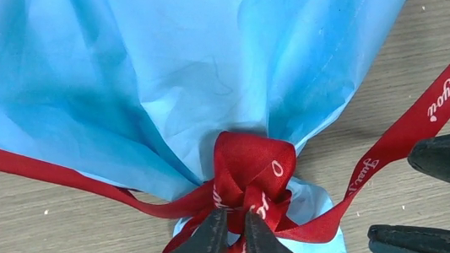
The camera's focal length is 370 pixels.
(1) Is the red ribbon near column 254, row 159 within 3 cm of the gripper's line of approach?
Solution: yes
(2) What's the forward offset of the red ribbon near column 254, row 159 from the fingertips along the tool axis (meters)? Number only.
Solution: 0.016
